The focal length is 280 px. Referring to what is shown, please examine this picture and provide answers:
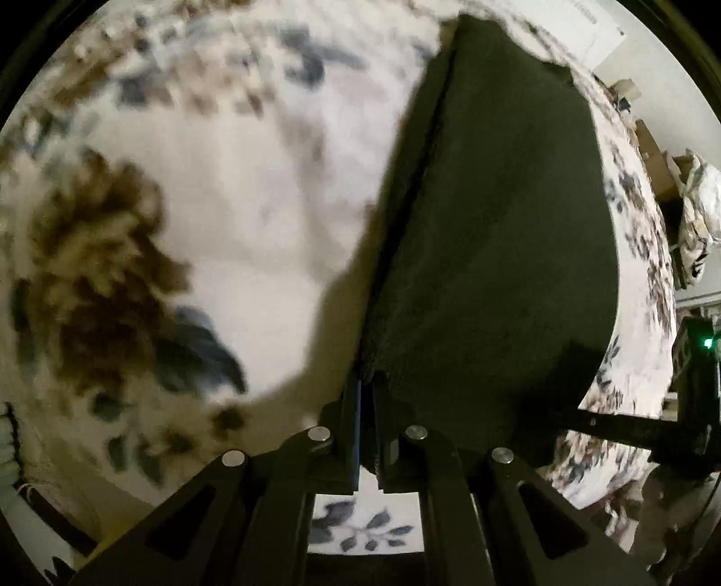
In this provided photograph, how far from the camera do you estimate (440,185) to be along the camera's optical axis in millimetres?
145

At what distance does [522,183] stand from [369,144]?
0.11 meters

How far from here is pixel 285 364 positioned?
0.463ft

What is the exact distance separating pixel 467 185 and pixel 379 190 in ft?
0.18

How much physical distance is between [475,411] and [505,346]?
0.04m

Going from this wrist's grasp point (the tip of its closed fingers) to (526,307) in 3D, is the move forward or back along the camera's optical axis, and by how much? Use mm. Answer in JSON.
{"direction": "forward", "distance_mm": 29}

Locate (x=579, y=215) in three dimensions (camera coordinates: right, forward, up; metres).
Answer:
(0.188, 0.174, 0.081)

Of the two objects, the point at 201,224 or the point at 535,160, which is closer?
the point at 201,224

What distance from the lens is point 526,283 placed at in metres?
0.16

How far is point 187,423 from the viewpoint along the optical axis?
0.12 metres

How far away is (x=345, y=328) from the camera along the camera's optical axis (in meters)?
0.15

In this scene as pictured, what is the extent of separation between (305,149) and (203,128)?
6.5 cm

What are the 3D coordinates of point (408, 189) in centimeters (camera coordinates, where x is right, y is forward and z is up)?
(2.6, 14.6, 6.8)

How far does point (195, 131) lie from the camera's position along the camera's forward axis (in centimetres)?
11.3

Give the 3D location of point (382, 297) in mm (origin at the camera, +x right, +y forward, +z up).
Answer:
(10, 142, 6)

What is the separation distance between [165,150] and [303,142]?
8.4cm

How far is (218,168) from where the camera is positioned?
124 millimetres

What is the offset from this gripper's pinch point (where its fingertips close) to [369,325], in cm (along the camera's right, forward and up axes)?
(0.4, 1.4, 2.6)

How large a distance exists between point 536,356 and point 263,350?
0.17 meters

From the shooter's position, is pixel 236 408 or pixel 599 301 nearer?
pixel 236 408

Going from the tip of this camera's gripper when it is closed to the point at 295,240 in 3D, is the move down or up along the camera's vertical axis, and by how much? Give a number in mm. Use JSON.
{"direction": "up", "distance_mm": 71}

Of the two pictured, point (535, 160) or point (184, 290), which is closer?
point (184, 290)

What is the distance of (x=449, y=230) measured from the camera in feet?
0.48

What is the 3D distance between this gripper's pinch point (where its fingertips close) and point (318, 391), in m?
0.03

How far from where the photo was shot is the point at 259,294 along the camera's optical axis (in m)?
0.14
